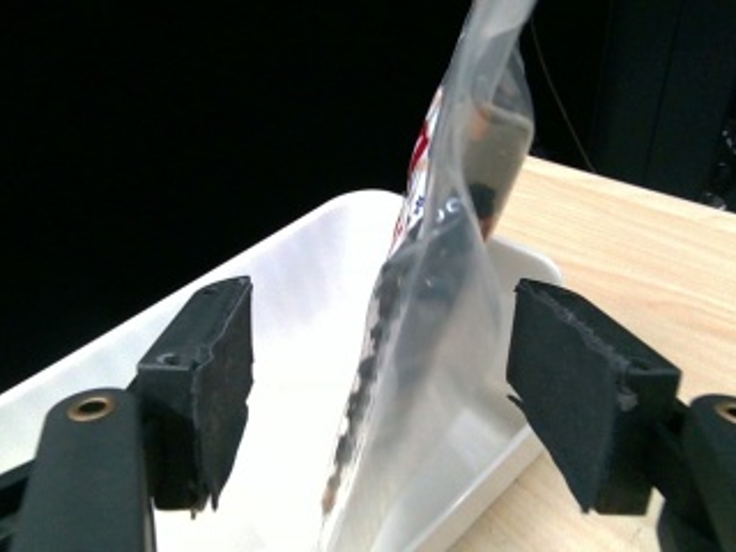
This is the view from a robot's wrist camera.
depth at the surface at (281, 70): 35.4 inches
depth at the surface at (366, 118): 42.3 inches
depth at the surface at (488, 527): 8.6 inches
